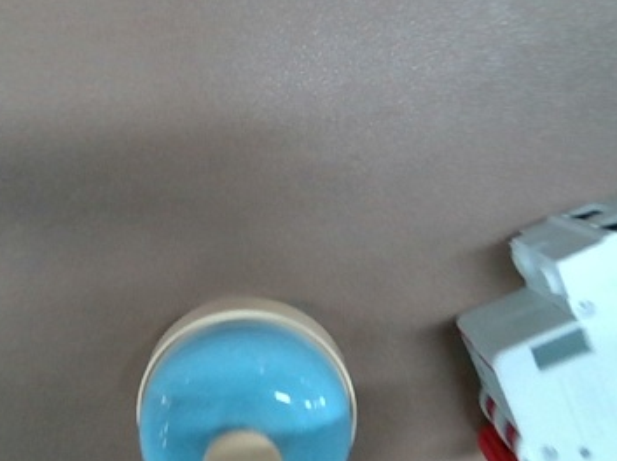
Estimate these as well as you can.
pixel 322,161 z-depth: 19.4 centimeters
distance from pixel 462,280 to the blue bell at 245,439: 8.0 centimeters
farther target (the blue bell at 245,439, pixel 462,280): pixel 462,280
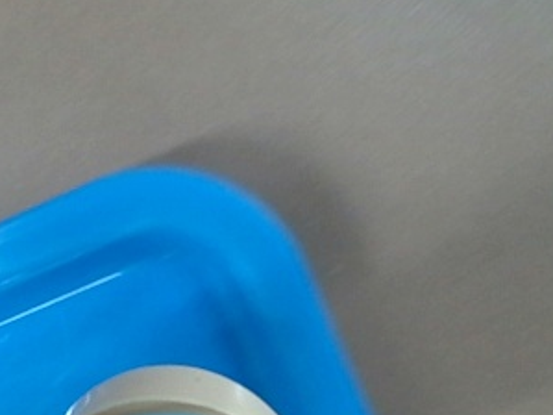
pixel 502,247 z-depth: 19.6 centimeters
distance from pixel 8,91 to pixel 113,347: 7.5 centimeters
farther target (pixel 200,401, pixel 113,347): pixel 113,347
